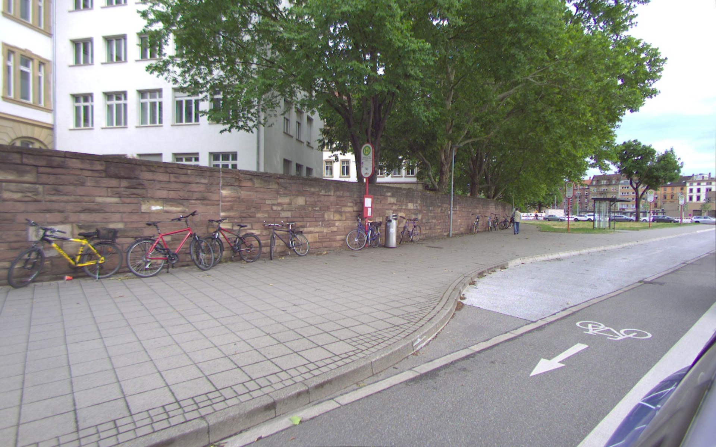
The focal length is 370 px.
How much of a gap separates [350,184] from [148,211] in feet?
21.5

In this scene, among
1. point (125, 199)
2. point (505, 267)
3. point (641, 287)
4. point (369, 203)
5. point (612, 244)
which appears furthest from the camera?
point (612, 244)

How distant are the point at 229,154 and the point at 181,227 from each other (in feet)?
41.1

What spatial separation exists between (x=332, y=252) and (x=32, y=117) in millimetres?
21359

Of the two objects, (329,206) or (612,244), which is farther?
(612,244)

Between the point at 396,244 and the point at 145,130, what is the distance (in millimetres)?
16116

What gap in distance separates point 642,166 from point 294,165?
48.6 metres

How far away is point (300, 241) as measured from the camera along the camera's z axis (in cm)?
1076

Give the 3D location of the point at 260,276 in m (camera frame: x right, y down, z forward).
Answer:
(-1.85, 1.10, 7.39)

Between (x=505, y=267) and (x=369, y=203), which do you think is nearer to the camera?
(x=505, y=267)

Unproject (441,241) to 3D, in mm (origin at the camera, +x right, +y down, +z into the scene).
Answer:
(3725, 906, 15641)

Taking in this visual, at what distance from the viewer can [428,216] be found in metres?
17.3

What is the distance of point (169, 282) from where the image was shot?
6.59m

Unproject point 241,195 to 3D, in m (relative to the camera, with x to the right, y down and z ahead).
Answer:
(-2.85, -0.58, 9.42)

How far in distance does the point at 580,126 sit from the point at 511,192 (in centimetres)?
3269

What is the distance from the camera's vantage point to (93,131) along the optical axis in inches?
849

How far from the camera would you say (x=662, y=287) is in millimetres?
8307

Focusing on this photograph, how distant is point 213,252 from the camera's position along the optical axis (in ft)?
26.4

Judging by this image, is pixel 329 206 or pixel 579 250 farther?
pixel 579 250

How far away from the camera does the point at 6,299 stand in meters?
5.26

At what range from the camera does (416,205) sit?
16266 millimetres

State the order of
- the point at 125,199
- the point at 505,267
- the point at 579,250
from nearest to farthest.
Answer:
the point at 125,199, the point at 505,267, the point at 579,250

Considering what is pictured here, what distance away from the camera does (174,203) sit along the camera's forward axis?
8.13m
